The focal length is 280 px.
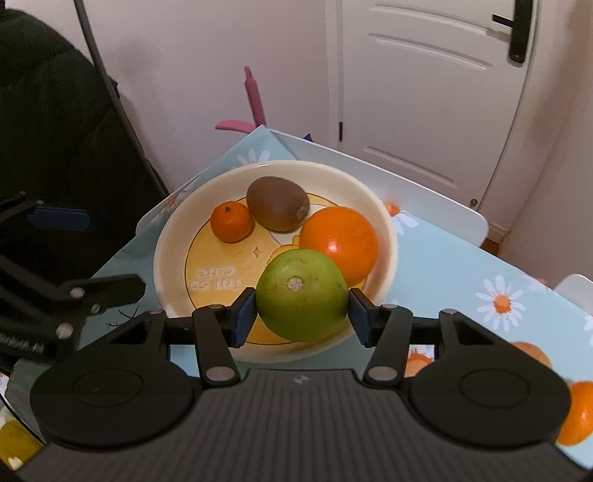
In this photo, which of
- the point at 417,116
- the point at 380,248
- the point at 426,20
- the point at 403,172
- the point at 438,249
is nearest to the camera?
the point at 380,248

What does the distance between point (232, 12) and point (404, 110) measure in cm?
77.1

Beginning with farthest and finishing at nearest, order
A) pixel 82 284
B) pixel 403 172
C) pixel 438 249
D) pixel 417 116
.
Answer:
pixel 403 172 > pixel 417 116 > pixel 438 249 > pixel 82 284

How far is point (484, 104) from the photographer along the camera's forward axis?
2.533ft

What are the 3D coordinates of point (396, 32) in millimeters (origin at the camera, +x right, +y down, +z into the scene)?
(363, -749, 805)

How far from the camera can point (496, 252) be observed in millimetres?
1076

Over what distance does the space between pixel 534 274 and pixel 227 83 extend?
1101 millimetres

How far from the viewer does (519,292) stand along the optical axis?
194 mm

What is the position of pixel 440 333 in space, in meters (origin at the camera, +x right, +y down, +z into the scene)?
(0.045, 0.033, 0.076)

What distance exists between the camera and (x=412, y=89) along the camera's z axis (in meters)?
0.933

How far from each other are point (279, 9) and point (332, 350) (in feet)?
3.294

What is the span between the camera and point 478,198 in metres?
1.050

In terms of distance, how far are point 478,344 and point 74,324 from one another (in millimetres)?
156

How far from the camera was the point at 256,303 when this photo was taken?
0.130 metres

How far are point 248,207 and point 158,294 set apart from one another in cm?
11.5

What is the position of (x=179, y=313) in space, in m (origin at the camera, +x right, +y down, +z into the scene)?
(-0.087, 0.060, 0.181)

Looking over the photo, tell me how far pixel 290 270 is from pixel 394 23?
108.8 cm

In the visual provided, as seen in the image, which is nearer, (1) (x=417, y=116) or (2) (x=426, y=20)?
(2) (x=426, y=20)

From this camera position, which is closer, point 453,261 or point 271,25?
point 453,261

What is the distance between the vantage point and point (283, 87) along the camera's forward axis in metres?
0.952

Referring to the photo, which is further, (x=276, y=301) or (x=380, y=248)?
(x=380, y=248)

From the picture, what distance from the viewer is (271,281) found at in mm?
127

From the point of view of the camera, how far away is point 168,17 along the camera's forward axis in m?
0.475
